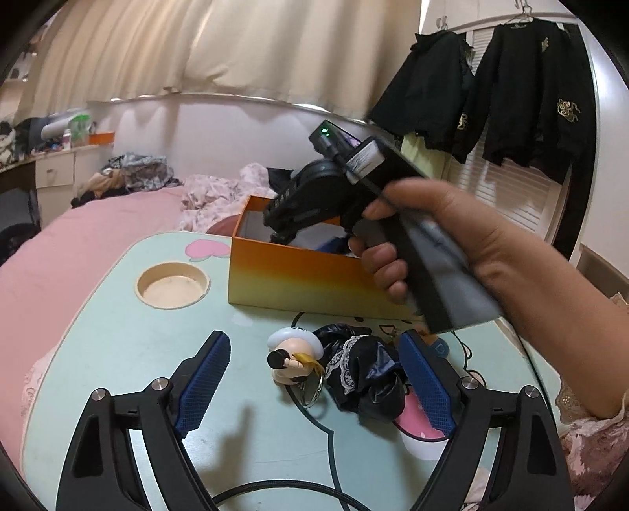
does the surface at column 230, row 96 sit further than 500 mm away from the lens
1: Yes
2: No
1

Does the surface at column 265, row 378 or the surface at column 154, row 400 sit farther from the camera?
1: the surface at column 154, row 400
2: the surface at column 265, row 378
2

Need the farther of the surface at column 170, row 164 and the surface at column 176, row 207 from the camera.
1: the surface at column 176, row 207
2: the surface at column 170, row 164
2

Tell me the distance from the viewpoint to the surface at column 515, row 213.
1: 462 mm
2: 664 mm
2

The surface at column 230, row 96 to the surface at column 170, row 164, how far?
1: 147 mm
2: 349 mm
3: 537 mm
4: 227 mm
3

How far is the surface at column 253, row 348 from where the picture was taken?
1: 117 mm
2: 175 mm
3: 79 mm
2

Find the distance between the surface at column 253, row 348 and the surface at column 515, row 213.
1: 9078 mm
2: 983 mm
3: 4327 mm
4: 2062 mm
2

